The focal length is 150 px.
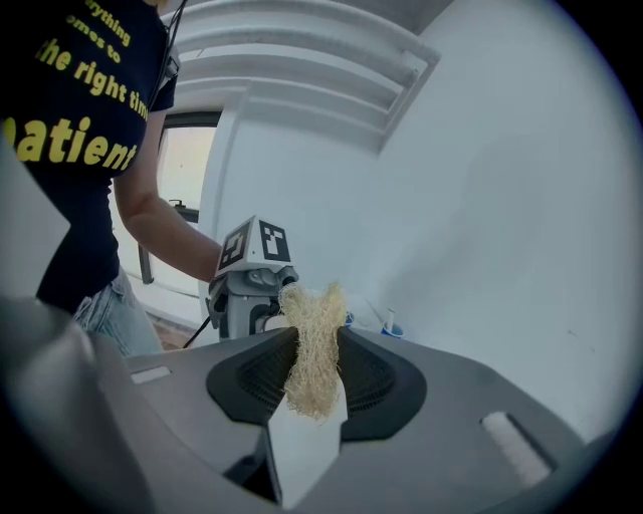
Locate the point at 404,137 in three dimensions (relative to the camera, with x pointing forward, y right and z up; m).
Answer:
(0.591, 0.423, 0.594)

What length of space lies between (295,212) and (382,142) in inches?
29.36

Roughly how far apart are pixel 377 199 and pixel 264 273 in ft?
2.677

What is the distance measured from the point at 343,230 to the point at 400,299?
0.611 meters

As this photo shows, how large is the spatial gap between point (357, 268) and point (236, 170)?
975 millimetres

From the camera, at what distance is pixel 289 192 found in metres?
0.891

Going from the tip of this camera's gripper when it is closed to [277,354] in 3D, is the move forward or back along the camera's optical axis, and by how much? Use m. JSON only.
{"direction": "back", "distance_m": 0.026}

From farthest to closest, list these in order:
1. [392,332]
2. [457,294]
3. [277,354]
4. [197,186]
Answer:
[197,186]
[392,332]
[457,294]
[277,354]

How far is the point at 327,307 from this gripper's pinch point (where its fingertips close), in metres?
0.019

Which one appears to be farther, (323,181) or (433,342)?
(323,181)

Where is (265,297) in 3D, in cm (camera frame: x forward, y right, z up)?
(16.7, -6.4, -5.1)

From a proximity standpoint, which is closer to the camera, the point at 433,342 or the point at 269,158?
the point at 433,342

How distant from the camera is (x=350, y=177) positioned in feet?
2.979

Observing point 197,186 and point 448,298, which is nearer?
point 448,298

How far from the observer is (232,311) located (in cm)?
12.6

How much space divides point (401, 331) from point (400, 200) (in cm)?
52.5

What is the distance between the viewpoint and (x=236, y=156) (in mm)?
775

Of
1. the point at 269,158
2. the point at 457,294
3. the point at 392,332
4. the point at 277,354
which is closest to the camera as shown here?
the point at 277,354

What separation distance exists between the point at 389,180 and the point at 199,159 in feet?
4.795

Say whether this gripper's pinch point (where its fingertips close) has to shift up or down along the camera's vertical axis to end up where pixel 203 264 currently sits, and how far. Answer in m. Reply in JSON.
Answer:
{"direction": "up", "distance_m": 0.037}

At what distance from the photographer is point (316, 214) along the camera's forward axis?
37.52 inches

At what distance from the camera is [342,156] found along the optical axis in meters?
0.862

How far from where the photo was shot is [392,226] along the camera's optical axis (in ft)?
2.075

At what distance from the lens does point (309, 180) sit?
2.907 ft

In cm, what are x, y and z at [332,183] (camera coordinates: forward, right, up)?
(90.7, 7.3, 45.3)

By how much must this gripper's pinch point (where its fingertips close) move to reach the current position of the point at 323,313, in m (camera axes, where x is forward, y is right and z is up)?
(0.008, 0.009, 0.006)

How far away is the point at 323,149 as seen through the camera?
83.6 cm
